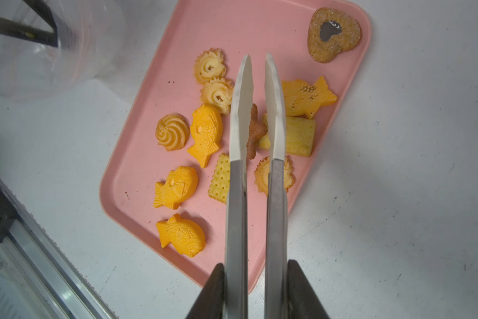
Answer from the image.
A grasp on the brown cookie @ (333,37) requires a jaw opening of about 5.0 centimetres.
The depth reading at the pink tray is 22.1 centimetres.
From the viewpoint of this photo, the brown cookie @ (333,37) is 19.1 centimetres away.
